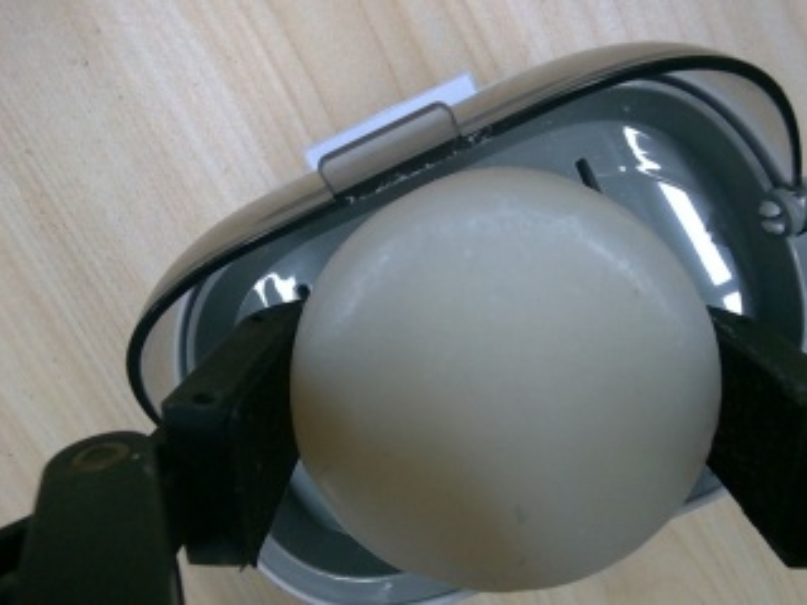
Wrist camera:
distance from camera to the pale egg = 2.9 in
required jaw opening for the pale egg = 2.4 in
